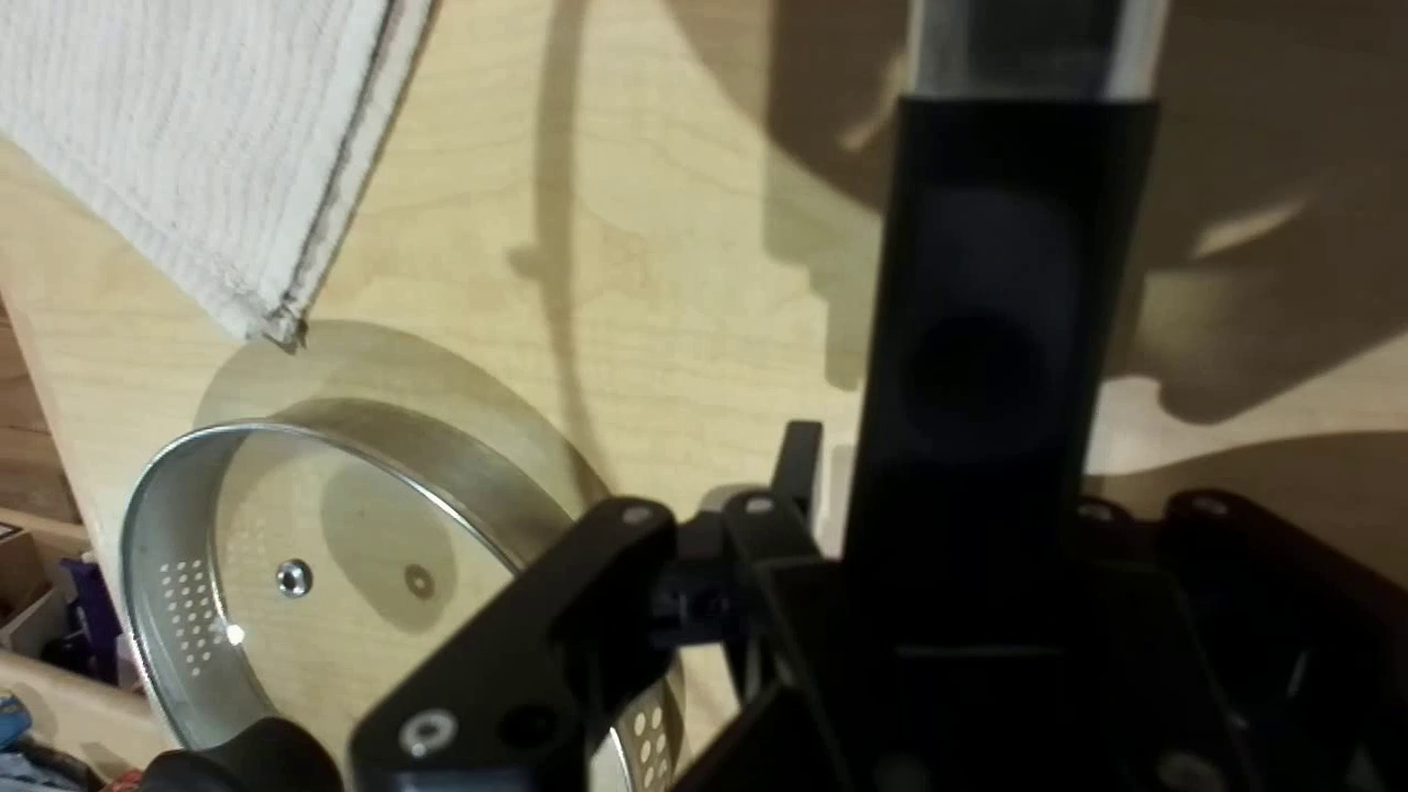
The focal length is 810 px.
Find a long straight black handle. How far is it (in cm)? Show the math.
Position in the image: (1019, 172)
Opposite edges: (871, 350), (1096, 379)
Size in pixels = √((1096 − 871)² + (379 − 350)²) = 227 px
Real size ≈ 2.8 cm
Distance = focal length × real size ÷ size in pixels = 810 × 2.8 ÷ 227 = 10.0 cm
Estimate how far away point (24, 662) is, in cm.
118.3
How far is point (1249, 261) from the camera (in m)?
0.148
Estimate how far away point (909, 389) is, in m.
0.105
